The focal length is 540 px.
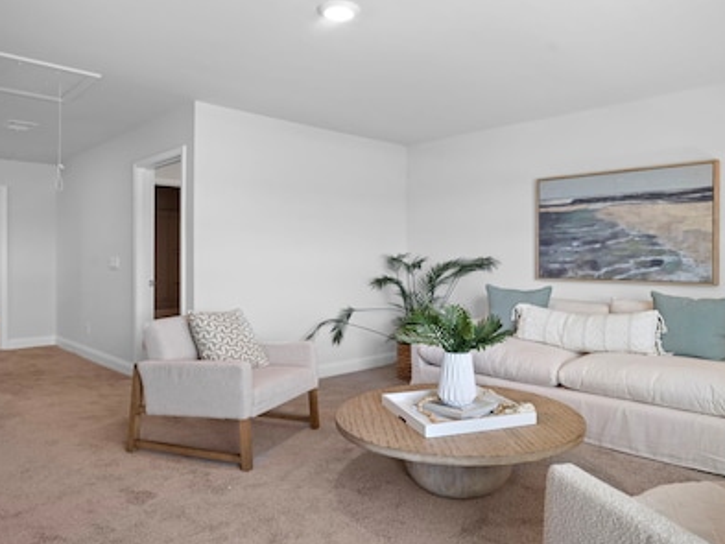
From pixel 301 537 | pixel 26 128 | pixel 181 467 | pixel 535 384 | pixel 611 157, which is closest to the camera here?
pixel 301 537

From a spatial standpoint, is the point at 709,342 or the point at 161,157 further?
the point at 161,157

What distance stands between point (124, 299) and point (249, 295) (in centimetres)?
138

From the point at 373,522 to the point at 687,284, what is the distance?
9.00ft

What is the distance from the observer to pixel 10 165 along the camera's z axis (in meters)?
6.45

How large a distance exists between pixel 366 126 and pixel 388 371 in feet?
7.33

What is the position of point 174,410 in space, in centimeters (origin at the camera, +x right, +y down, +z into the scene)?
(-97, 72, 287)

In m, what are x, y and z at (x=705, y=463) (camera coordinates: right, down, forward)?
(1.70, 0.95, 2.61)

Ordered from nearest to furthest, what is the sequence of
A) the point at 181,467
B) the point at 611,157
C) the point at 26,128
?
the point at 181,467, the point at 611,157, the point at 26,128

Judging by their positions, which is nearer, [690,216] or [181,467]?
[181,467]

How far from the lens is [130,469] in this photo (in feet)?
9.02

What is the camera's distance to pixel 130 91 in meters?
3.80

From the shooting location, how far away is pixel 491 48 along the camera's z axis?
2.94 m

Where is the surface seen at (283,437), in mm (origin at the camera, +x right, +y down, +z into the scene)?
(-456, 966, 3181)

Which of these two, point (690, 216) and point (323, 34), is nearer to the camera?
point (323, 34)

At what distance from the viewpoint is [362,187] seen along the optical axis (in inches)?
203

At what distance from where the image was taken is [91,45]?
2.99 m

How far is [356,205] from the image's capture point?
511cm

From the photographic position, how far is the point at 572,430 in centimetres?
212

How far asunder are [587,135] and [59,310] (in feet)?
19.9

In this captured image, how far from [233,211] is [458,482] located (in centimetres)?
272

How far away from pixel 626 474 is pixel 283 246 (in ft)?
9.87

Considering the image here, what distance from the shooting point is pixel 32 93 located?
153 inches
